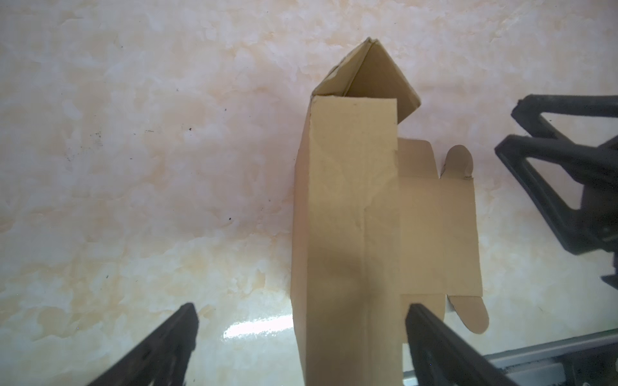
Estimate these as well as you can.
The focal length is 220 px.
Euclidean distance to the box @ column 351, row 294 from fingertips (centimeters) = 3
